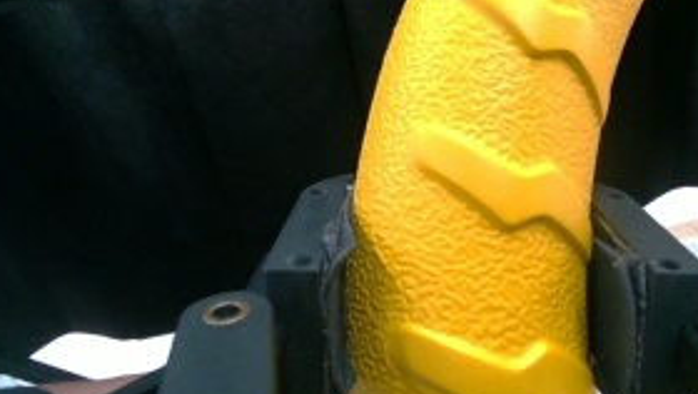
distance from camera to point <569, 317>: 8 cm
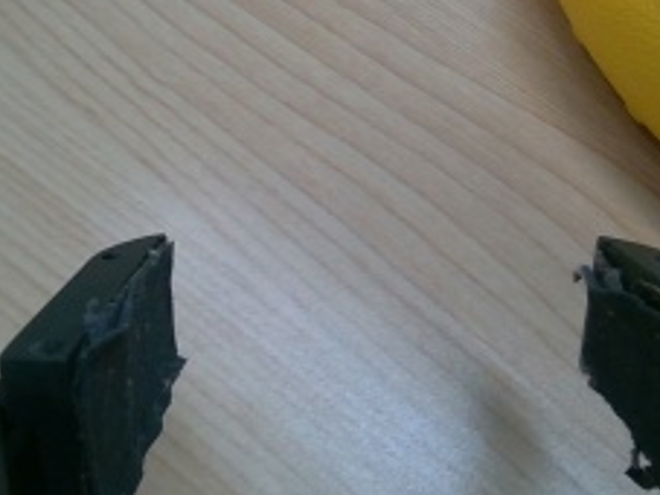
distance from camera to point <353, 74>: 17 cm
